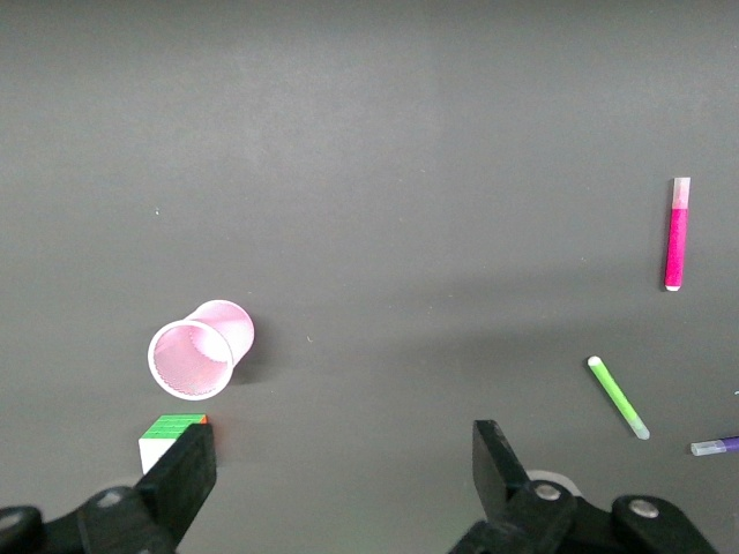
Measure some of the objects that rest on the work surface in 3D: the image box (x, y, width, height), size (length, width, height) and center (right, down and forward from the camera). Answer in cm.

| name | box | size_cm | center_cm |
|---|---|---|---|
| pink plastic cup | [148, 300, 106, 100] | [9.3, 8.8, 9.4] | [-18.8, 8.0, 52.1] |

